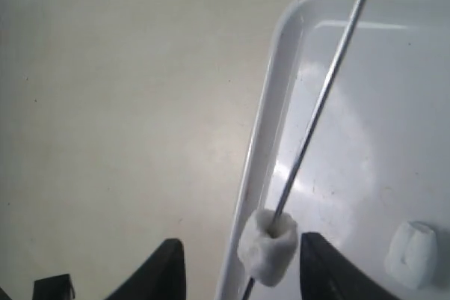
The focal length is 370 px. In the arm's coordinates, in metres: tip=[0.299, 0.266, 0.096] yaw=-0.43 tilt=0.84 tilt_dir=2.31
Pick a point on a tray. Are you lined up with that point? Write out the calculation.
Tray: pixel (391, 158)
Where the gripper would land if lowered straight down: (384, 221)
Offset right in the image ~ 0.002 m
Offset up in the image ~ 0.034 m
Image right, in the arm's axes = (cos(yaw), sin(yaw)) = (cos(-0.43), sin(-0.43)) = (0.909, -0.417)
Image up, in the arm's axes = (-sin(yaw), cos(yaw)) = (0.417, 0.909)
Move = offset right * image right + offset up * image up = 0.002 * (0.909, -0.417) + 0.034 * (0.417, 0.909) = (0.016, 0.030) m
Goal = tip + move = (0.299, 0.266) + (0.016, 0.030) = (0.315, 0.296) m
Distance to move = sqrt(0.016**2 + 0.030**2) = 0.034 m
Lined up (within 0.02 m)? 0.034 >= 0.02, so no
